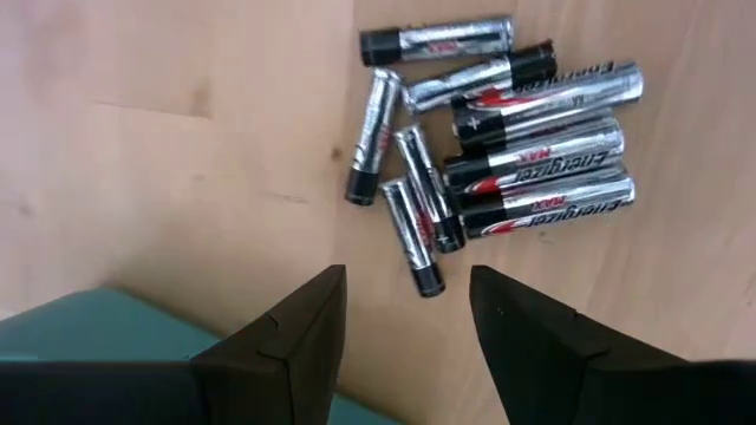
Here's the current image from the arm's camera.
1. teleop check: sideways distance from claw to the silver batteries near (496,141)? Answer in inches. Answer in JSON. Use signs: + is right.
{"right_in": 0.9}
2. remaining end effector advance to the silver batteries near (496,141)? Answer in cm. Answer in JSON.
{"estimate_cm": 1.5}
